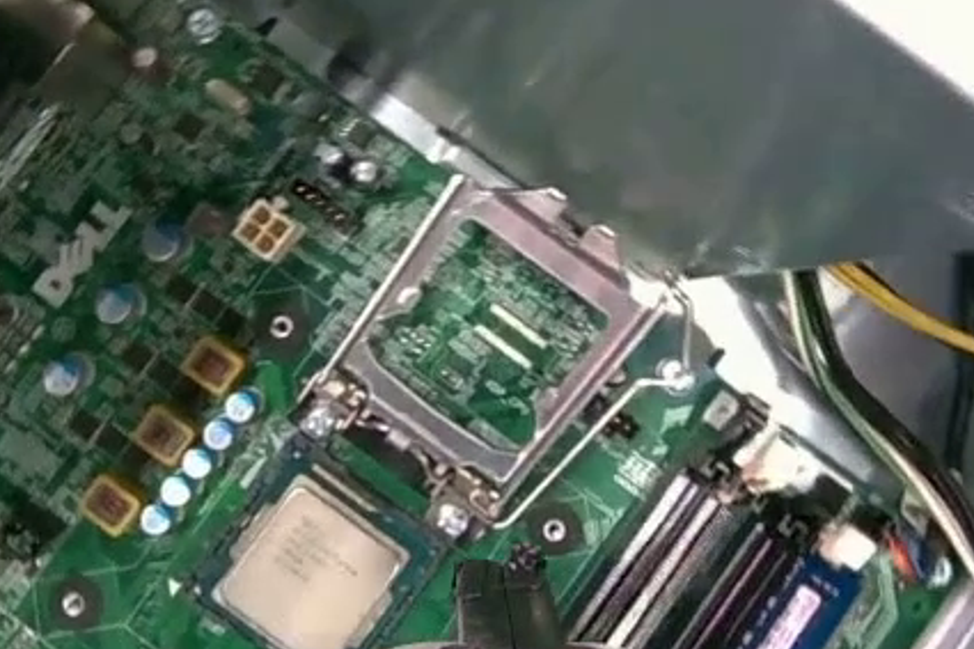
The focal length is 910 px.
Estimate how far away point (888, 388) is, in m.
0.215
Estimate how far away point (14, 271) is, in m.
0.203
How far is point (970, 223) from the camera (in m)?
0.082
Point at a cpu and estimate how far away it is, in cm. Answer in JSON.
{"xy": [308, 565], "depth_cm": 19.4}
